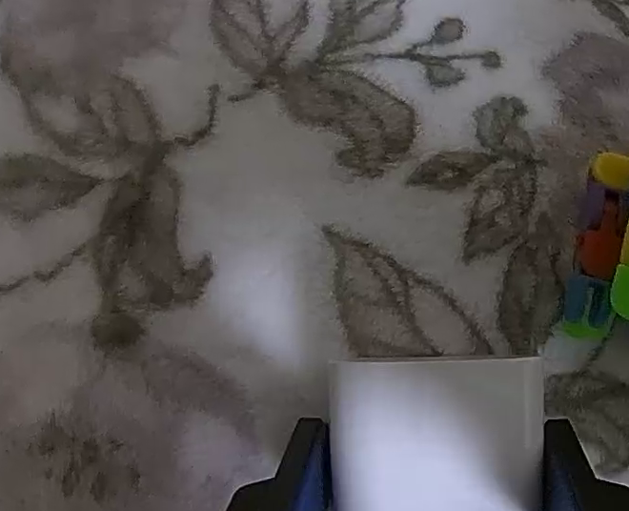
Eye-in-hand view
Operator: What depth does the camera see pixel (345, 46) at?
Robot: around 13.8 cm
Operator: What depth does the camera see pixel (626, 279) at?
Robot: around 10.1 cm
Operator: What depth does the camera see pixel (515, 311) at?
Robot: around 12.9 cm
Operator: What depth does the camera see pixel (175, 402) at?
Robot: around 12.5 cm
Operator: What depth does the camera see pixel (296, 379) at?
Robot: around 12.6 cm
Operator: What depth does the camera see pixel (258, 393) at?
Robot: around 12.6 cm
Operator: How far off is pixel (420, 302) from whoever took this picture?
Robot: around 12.9 cm
